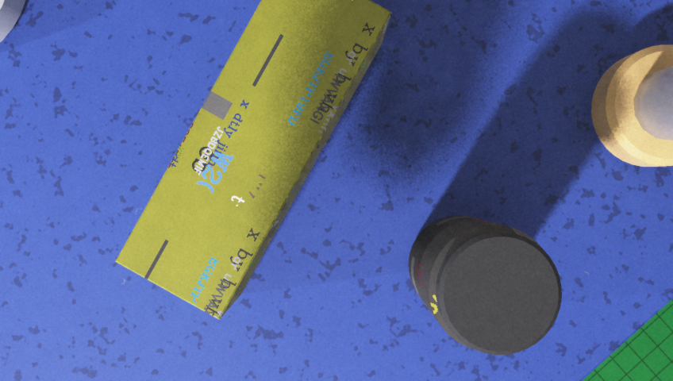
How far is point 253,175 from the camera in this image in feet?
1.355

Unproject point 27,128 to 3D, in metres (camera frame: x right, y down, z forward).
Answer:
(-0.189, -0.038, 0.510)

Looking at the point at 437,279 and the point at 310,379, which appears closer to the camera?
the point at 437,279

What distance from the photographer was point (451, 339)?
0.511 m

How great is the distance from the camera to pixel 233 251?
413 mm

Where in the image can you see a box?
(252, 147)

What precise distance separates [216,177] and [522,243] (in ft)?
0.497

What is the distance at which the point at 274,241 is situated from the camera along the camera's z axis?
0.511 meters

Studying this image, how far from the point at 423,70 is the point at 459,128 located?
4.2 centimetres

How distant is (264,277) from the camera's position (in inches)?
20.11

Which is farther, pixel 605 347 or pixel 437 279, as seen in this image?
pixel 605 347

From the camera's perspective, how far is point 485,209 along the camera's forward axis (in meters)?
0.510

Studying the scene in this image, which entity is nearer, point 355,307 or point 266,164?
point 266,164

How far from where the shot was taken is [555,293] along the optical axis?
373mm

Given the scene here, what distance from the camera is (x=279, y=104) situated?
1.354 ft

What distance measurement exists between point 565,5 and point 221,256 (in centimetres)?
26.3

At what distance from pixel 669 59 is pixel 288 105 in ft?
0.736

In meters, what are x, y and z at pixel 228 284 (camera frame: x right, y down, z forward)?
(-0.053, 0.047, 0.414)
